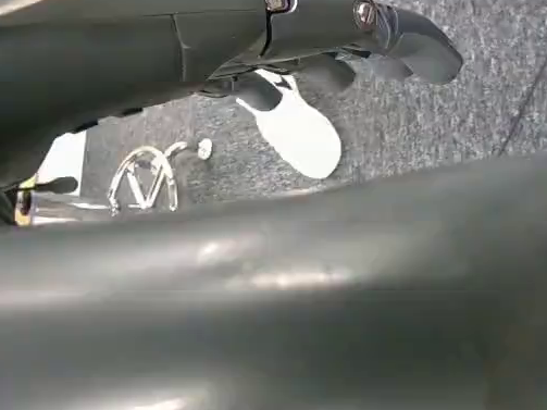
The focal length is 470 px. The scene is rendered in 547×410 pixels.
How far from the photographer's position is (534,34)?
564mm

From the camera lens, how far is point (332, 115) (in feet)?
2.637

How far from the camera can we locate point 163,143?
1184mm

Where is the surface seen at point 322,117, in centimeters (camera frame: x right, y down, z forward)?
(8.6, -15.1, 79.9)

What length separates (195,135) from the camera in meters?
1.096

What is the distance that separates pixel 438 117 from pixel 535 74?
141mm

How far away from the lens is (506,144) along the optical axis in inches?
22.71

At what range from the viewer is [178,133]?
1.142 metres

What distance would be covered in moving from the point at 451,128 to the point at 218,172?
0.531 m

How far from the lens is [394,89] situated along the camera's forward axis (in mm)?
715

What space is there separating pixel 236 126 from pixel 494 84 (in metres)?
0.542

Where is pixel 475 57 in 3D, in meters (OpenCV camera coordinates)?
(0.285, -0.209, 0.622)

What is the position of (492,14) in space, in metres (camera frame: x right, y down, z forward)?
(0.305, -0.267, 0.610)

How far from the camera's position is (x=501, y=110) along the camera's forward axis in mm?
586

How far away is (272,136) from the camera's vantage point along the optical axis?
0.854 m
